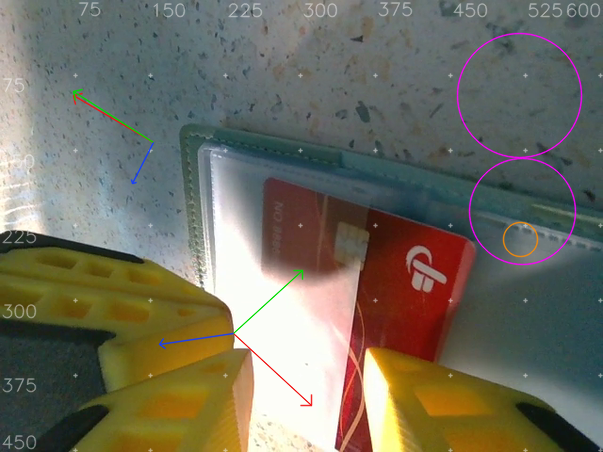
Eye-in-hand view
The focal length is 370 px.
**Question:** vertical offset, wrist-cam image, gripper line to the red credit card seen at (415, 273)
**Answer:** up 1.0 inches

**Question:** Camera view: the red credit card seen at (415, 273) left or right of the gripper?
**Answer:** right

